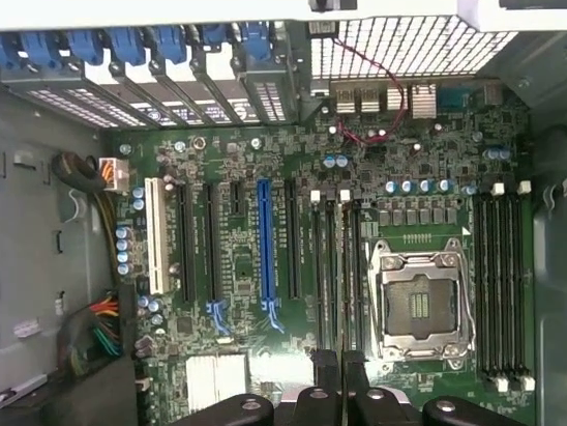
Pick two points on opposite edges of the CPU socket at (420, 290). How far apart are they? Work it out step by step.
True span ≈ 8.3 cm
Edges: (420, 252), (422, 359)
Apparent span = √((422 - 420)² + (359 - 252)²) = 107 px
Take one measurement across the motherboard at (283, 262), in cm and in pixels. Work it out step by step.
True span ≈ 31.9 cm
Edges: (121, 266), (531, 256)
Apparent span = √((531 - 121)² + (266 - 256)²) = 410 px
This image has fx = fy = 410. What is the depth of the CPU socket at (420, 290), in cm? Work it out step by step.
Distance from the camera = focal length · true span / apparent span = 410 · 8.3 / 107 = 31.8 cm
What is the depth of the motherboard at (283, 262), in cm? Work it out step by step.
Distance from the camera = focal length · true span / apparent span = 410 · 31.9 / 410 = 31.9 cm
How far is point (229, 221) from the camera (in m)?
0.32
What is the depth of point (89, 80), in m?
0.21
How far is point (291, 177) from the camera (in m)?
0.32
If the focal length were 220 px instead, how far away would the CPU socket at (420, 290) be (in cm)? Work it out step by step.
Distance from the camera = focal length · true span / apparent span = 220 · 8.3 / 107 = 17.1 cm
